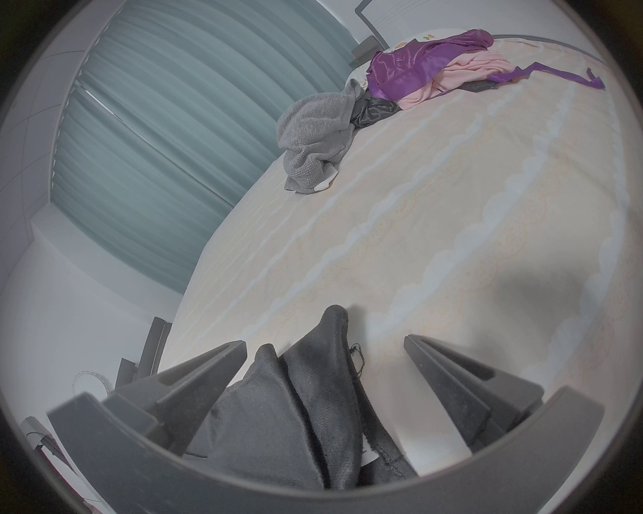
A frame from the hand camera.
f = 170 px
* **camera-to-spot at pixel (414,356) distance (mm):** 73
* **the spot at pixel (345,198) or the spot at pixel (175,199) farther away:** spot at pixel (175,199)
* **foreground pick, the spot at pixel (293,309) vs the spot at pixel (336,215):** spot at pixel (293,309)
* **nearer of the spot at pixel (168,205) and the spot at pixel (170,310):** spot at pixel (168,205)
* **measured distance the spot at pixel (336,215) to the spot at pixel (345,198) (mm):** 26
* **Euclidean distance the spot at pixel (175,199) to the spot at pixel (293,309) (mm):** 1805
